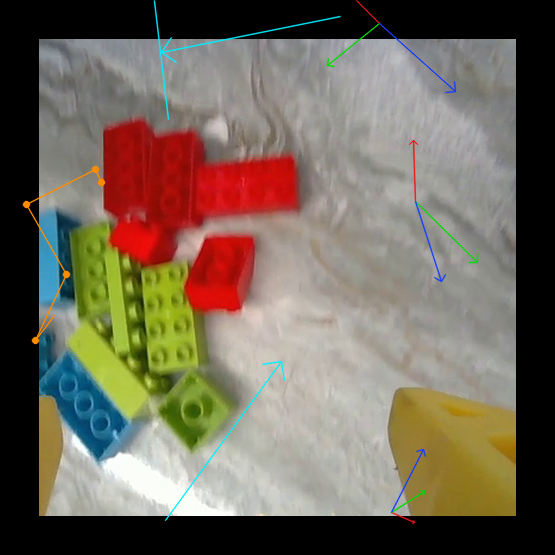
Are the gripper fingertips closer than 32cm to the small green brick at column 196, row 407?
Yep
